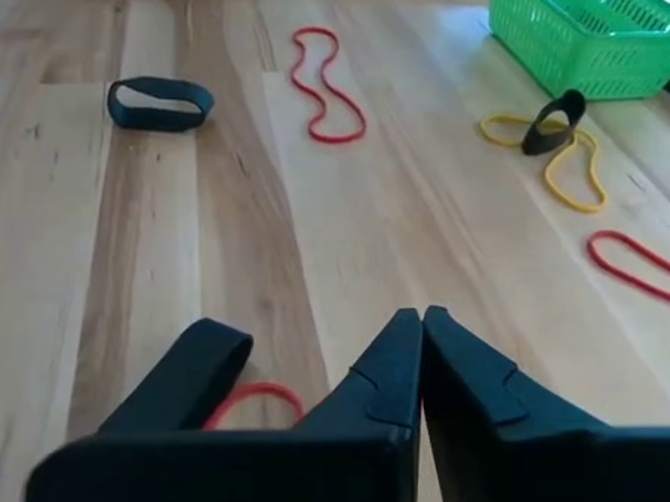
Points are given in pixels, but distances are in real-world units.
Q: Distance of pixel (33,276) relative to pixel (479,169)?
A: 8.9 inches
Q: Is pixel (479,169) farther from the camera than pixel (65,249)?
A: Yep
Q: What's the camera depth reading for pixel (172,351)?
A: 6.7 inches
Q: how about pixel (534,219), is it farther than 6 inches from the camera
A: Yep
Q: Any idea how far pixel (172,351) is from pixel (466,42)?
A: 13.7 inches
